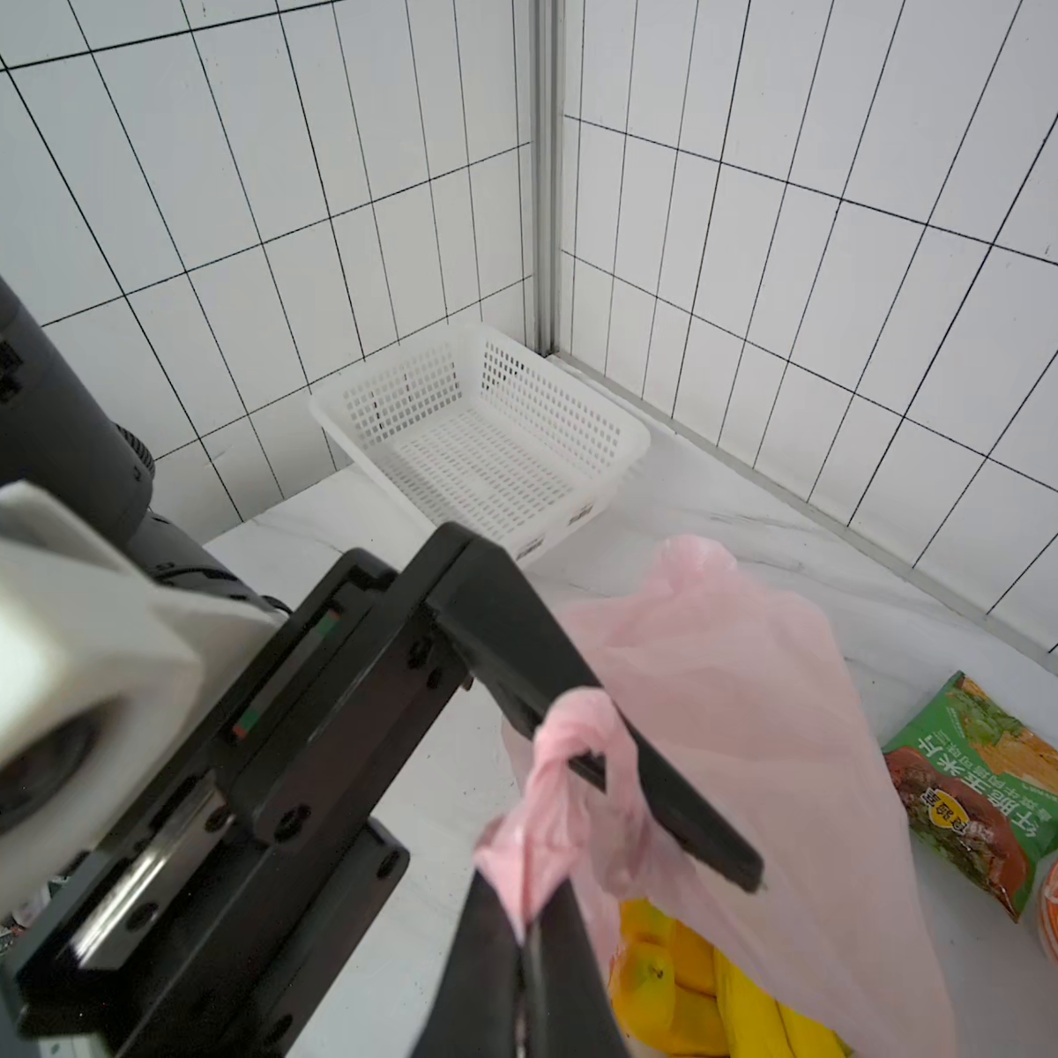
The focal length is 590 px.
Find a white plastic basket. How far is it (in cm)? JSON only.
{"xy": [496, 446], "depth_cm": 78.5}
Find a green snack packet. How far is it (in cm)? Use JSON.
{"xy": [995, 795], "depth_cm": 45.7}
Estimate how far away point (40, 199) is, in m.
0.49
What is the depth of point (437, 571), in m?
0.14
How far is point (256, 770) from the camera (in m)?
0.11
